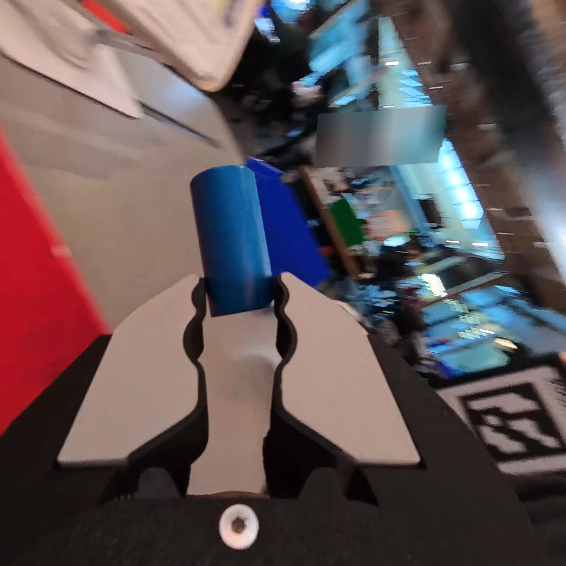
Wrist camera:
[request] Which is closer to where the photo was taken from, the spot at pixel x=269, y=161 or the blue cylinder at x=232, y=238?
[reply] The blue cylinder at x=232, y=238.
[request] The spot at pixel x=542, y=372 or the spot at pixel x=561, y=180, farther from camera?
[reply] The spot at pixel x=561, y=180.
[request] does the spot at pixel x=164, y=224 sit closer to the lens than the spot at pixel x=487, y=126 does
(Y/N)
[reply] Y.
[request] Which is further off, the spot at pixel x=136, y=377 or the spot at pixel x=227, y=260?
[reply] The spot at pixel x=227, y=260.
[request] What is the distance between the spot at pixel x=561, y=180 and the blue cylinder at x=232, y=238, measured point to point?
[reply] 476.5 cm.
